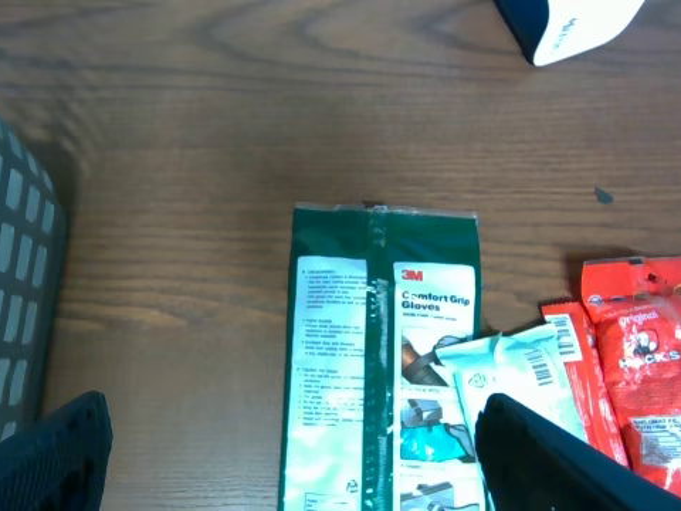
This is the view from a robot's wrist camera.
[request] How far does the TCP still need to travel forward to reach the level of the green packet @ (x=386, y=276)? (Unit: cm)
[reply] 22.2 cm in the pointing direction.
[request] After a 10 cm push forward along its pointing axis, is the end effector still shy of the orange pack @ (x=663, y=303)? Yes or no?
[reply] Yes.
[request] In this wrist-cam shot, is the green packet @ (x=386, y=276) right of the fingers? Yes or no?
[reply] Yes.
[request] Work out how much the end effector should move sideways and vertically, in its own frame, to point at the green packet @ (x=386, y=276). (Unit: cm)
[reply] It's 7.0 cm right and 8.7 cm down in the gripper's frame.
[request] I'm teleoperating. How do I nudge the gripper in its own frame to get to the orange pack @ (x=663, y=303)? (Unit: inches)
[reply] Using the gripper's own axes, the move from the fingertips to the orange pack @ (x=663, y=303) is 9.8 in right, 3.6 in down and 7.5 in forward.
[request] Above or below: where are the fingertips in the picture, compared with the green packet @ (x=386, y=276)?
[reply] The fingertips appear below the green packet @ (x=386, y=276) in the picture.
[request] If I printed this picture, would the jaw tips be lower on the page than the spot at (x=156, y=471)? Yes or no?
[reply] No.
